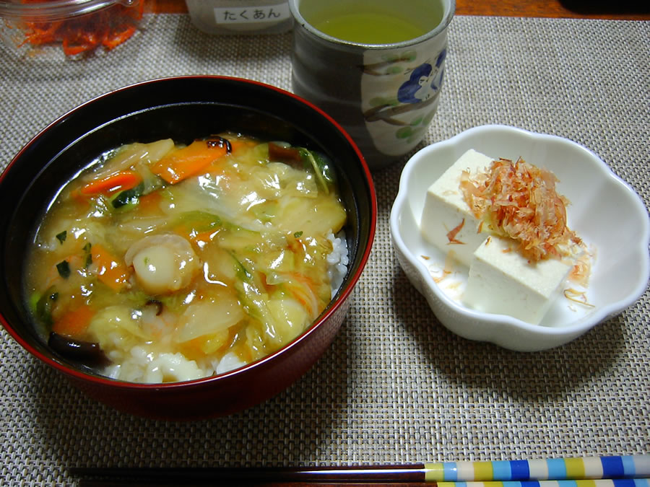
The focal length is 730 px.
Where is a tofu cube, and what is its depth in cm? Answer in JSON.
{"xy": [453, 209], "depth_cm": 29.7}
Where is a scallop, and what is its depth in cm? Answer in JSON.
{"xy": [162, 262], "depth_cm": 26.2}
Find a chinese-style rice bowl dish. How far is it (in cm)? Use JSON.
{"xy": [188, 256], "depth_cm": 26.7}
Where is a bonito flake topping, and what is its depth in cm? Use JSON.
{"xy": [522, 208], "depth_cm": 28.7}
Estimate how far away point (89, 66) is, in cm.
39.6
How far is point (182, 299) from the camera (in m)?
0.262
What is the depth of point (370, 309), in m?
0.302
